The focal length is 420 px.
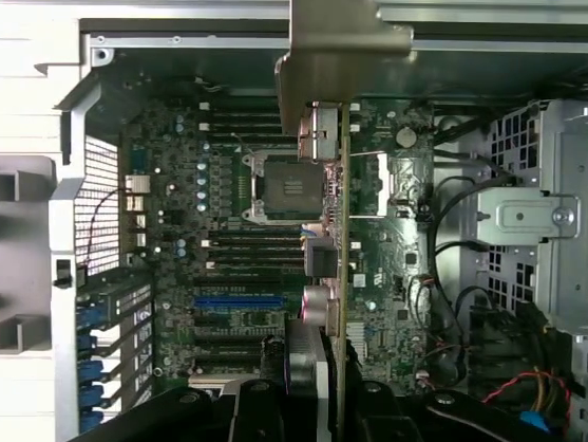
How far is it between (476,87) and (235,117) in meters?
0.230

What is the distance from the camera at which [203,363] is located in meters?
0.425

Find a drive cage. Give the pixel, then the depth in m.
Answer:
(576, 204), 0.353 m

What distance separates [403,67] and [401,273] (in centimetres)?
20.2

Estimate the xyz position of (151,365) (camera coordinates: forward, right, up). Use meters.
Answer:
(0.421, -0.147, -0.149)

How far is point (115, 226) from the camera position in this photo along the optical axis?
1.204 ft

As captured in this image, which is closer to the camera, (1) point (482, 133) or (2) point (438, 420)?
(2) point (438, 420)

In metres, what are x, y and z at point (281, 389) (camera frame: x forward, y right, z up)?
(0.113, -0.003, -0.046)

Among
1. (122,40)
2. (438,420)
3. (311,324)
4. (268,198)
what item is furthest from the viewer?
(268,198)

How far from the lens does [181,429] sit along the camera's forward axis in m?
0.091

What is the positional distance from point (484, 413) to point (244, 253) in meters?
0.342

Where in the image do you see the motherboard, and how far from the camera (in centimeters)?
(164,247), 42.0 centimeters

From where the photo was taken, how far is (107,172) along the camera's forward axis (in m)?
0.345

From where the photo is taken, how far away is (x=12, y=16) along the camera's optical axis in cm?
43.8

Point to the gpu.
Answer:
[339,279]

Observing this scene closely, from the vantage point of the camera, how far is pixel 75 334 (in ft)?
0.898

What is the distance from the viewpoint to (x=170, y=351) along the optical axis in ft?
1.398

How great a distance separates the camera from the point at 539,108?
0.354 m

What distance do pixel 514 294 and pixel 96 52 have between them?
1.315 ft
